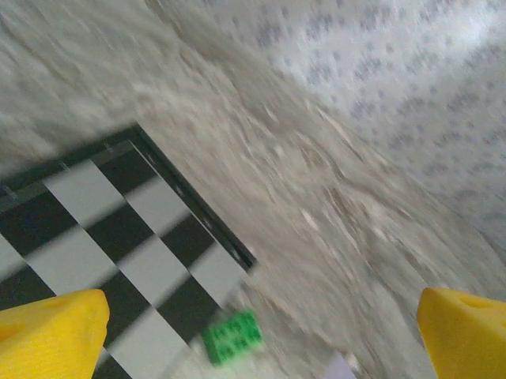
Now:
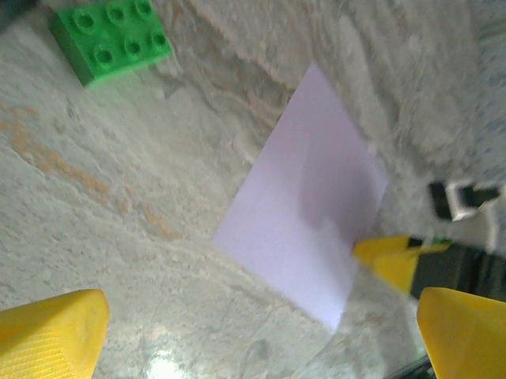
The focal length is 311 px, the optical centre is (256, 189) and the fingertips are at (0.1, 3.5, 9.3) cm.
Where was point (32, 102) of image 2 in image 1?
out of view
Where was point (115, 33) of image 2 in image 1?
[234, 336]
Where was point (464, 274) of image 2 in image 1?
out of view
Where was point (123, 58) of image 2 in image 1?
[237, 350]
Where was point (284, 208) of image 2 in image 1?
out of view
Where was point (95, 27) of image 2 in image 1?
[226, 335]
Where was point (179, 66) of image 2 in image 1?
[265, 345]
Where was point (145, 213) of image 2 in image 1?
out of view
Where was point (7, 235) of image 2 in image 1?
out of view
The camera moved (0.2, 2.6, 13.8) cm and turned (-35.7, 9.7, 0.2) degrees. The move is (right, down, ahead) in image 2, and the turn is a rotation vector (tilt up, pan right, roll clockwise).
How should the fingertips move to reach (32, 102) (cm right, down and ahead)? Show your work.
In image 1: out of view, so can't triangulate
Depth by eye ~ 14.6 cm
Right of the camera ~ -10.7 cm
Down from the camera ~ -4.2 cm
From the fingertips = (right, down, depth) - fingertips = (-10.7, -4.2, 14.6) - (0.1, 3.5, 9.3) = (-10.8, -7.7, 5.3) cm
Would closing now pinch that exact spot? no
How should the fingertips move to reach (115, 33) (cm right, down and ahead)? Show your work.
In image 1: (234, 336)
Lens distortion: small
Corrected for the turn = (234, 336) rotated by (35.7, -9.7, -0.2) degrees = (182, 133)
Parallax in y = 133 - 33 = 100 px
Pixels from centre = 133 - 189 = -56 px
Depth = (focal length * move down - pixels from centre * move ahead) / parallax = (311 * 2.6 - (-56) * 13.8) / 100 = (808.6 - (-772.8)) / 100 = 1581.4 / 100 = 15.8 cm
Right of the camera ~ -7.3 cm
Down from the camera ~ -8.1 cm
From the fingertips = (right, down, depth) - fingertips = (-7.3, -8.1, 15.8) - (0.1, 3.5, 9.3) = (-7.4, -11.6, 6.5) cm
Would closing now pinch that exact spot? no
